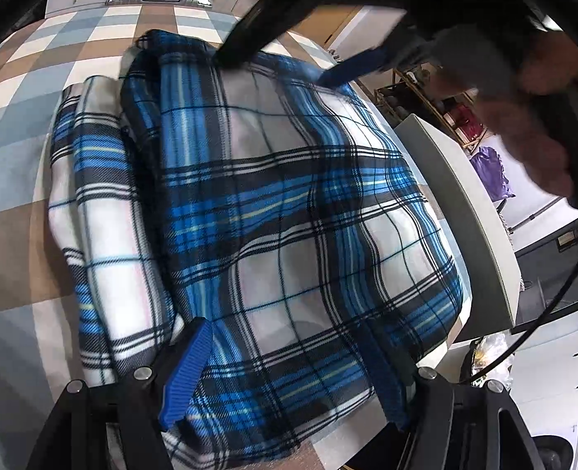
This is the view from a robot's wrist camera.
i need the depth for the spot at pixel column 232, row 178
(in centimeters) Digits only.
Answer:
11.8
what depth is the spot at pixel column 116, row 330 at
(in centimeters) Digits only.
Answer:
7.8
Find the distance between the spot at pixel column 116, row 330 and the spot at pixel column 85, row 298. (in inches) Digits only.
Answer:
0.8
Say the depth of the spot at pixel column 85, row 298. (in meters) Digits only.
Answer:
0.078
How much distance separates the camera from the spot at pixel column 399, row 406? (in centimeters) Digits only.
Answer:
6.1
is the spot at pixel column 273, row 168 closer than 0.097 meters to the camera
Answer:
no
